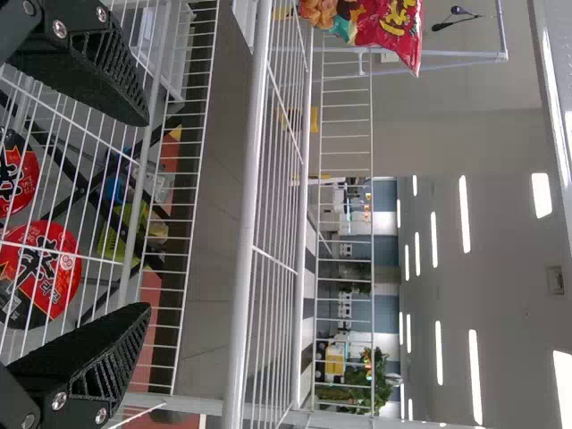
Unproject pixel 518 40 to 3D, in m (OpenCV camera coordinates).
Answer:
(1.028, -0.775, 1.568)

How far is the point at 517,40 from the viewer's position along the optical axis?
1.57 m

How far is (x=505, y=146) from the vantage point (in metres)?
1.79

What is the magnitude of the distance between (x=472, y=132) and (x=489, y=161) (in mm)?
380

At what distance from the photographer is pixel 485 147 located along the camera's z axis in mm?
1809

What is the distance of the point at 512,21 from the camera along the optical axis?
1.60 m

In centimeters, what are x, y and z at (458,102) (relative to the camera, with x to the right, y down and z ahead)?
(74.5, -49.0, 155.2)

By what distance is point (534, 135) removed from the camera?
5.516 ft

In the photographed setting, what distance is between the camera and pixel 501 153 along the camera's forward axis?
1863 millimetres

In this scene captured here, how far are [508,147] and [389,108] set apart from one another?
0.72 meters

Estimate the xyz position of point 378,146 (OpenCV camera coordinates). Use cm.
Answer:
(46.9, -35.2, 186.7)

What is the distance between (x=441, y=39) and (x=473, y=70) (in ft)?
0.72

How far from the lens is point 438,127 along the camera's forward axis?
1655mm

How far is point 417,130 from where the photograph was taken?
1689 millimetres

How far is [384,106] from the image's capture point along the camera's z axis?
1618mm

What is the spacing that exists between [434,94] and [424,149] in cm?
35.8
